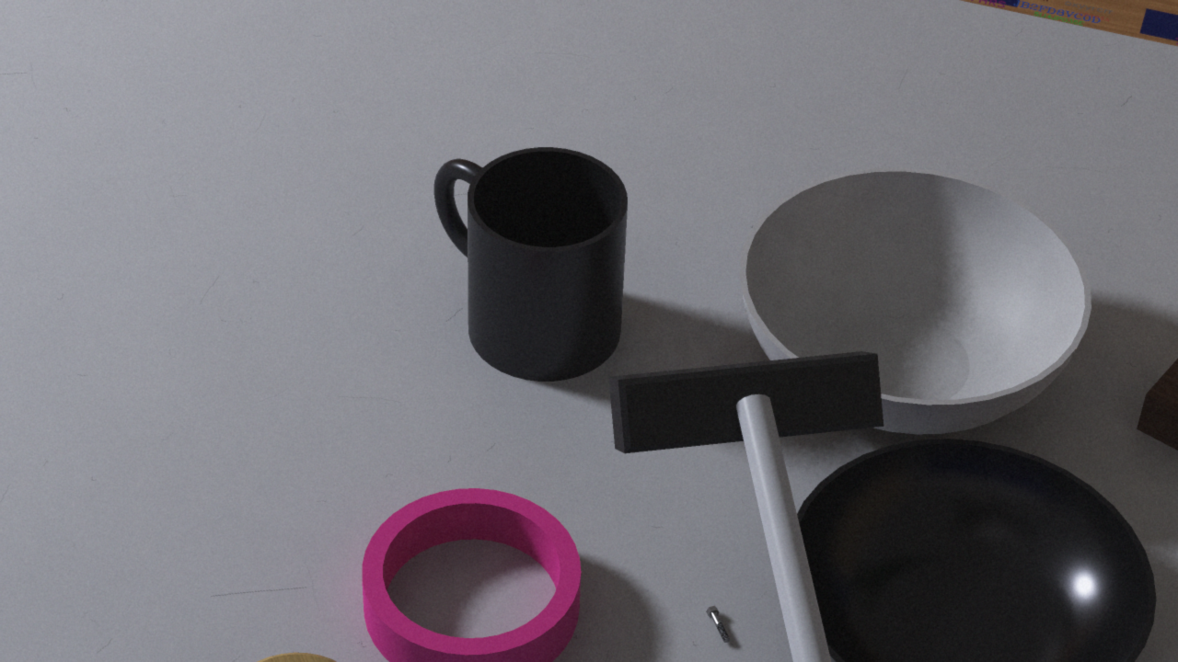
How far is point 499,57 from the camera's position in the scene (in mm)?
1338

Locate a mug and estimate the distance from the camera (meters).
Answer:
[537, 287], 1.114 meters

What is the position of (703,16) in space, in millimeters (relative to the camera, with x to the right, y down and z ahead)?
(65, -178, 1372)

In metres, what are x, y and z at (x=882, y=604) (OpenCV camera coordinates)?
(0.128, 0.119, 1.056)

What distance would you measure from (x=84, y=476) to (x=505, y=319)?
0.206 metres

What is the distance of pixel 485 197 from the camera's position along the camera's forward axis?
3.767 ft

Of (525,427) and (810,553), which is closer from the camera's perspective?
(810,553)

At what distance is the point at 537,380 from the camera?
1155mm

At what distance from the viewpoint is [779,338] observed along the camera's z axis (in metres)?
1.155

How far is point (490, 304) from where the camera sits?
1135 mm

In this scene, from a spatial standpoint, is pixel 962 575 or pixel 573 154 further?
pixel 573 154

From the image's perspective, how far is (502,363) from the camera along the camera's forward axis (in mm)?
1156

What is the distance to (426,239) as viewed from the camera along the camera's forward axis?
4.026 ft

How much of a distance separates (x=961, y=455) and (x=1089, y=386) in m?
0.117

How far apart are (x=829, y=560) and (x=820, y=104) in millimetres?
344

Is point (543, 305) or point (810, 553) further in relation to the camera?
point (543, 305)

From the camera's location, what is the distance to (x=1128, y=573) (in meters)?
1.037

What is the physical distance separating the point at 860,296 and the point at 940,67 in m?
0.205
